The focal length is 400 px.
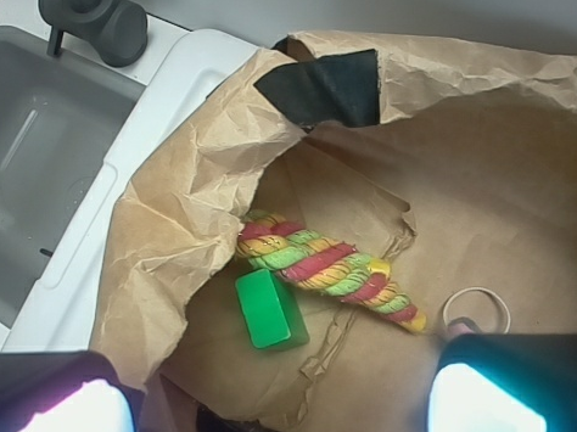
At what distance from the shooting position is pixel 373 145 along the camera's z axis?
22.4 centimetres

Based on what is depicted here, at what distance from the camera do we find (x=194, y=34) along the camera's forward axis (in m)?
0.25

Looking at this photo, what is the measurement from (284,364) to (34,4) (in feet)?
1.06

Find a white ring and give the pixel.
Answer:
[476, 307]

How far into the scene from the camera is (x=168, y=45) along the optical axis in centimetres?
27.2

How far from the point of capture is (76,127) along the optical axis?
1.079ft

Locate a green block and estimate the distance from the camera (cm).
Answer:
(269,310), 15.6 cm

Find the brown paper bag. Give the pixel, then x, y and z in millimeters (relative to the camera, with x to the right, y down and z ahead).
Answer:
[522, 96], at (74, -38, 128)

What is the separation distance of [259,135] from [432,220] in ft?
0.46

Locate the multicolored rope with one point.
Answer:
(328, 271)

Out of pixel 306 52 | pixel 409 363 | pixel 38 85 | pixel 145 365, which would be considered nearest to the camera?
pixel 145 365

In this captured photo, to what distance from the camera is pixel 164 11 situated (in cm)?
26.7

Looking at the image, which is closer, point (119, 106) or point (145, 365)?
point (145, 365)

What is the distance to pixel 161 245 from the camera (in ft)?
0.40

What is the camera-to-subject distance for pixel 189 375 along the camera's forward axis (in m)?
0.21

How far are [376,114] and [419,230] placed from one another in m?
0.11

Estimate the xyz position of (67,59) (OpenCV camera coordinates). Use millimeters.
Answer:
(-158, -114, 276)

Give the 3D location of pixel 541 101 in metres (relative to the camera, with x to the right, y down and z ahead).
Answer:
(0.081, -0.037, 0.130)

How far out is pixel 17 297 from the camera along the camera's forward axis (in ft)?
0.84

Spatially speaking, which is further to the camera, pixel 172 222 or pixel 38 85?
pixel 38 85

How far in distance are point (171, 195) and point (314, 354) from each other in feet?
0.42
